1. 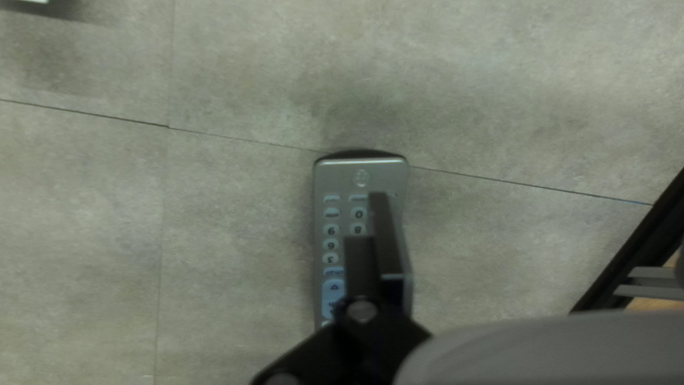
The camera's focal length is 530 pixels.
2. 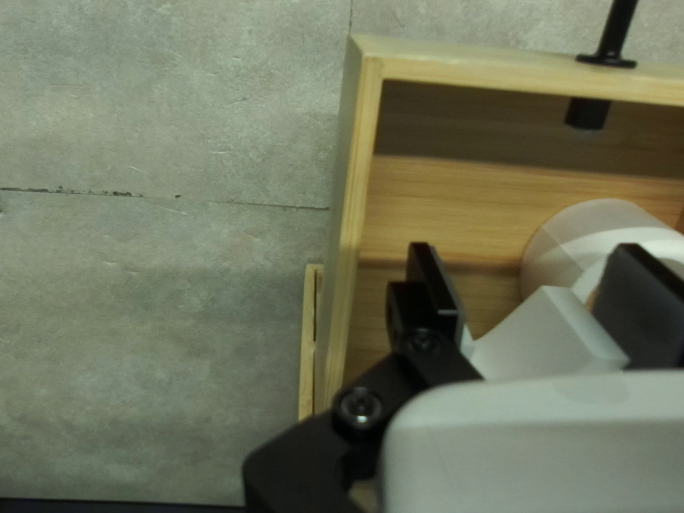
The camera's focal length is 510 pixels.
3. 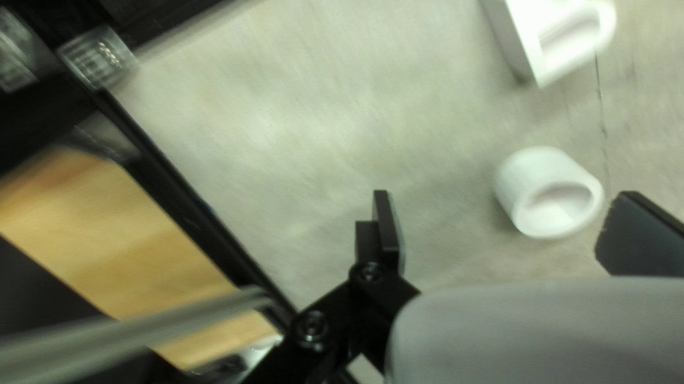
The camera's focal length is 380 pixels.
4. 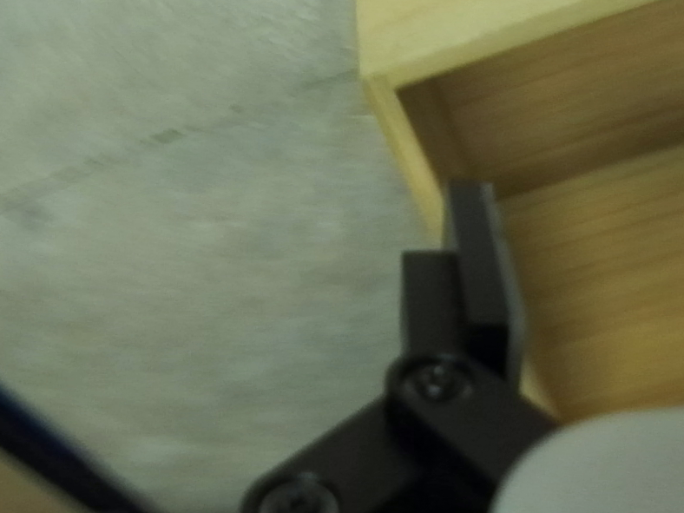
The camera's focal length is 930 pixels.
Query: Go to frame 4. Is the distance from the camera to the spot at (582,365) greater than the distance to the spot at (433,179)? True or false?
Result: True
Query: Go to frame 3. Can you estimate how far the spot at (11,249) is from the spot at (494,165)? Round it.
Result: The actual distance between the spot at (494,165) and the spot at (11,249) is close to 0.40 metres.
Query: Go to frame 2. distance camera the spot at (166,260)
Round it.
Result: The camera sees the spot at (166,260) at a depth of 0.32 metres.
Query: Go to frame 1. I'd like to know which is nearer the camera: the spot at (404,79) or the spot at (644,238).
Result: Between the spot at (644,238) and the spot at (404,79), the nearer to the camera turns out to be the spot at (404,79).
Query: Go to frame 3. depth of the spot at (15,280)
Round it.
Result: From where the picture was taken, the spot at (15,280) is about 0.33 metres away.
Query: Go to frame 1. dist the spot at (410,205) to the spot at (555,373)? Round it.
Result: The straight-line distance between the spot at (410,205) and the spot at (555,373) is 0.25 metres.
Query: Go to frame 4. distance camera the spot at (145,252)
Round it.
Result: The z-distance from the camera to the spot at (145,252) is 0.44 metres.
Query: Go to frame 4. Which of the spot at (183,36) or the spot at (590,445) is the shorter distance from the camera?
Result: Between the spot at (183,36) and the spot at (590,445), the lens is nearest to the spot at (590,445).
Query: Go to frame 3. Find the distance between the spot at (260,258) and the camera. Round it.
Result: Looking through the camera, the spot at (260,258) is about 0.34 metres away.
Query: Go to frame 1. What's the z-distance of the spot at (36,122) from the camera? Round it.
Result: Looking through the camera, the spot at (36,122) is about 0.26 metres away.
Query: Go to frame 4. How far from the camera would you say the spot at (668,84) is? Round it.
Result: The camera sees the spot at (668,84) at a depth of 0.26 metres.
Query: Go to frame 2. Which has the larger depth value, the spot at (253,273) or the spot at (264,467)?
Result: Between the spot at (253,273) and the spot at (264,467), the greater distance from the camera belongs to the spot at (253,273).
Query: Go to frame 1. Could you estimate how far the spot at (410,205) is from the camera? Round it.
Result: The distance from the camera to the spot at (410,205) is 0.32 metres.
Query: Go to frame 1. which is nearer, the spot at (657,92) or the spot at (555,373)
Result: In the depth comparison of the spot at (657,92) and the spot at (555,373), the closer one is the spot at (555,373).
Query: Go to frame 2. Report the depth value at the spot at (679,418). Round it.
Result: The spot at (679,418) lies at roughly 0.08 metres from the camera.
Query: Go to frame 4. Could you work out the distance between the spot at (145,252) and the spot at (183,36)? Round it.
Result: The segment joining the spot at (145,252) and the spot at (183,36) has a length of 0.13 metres.
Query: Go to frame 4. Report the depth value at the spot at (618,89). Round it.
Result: The spot at (618,89) has a depth from the camera of 0.27 metres.
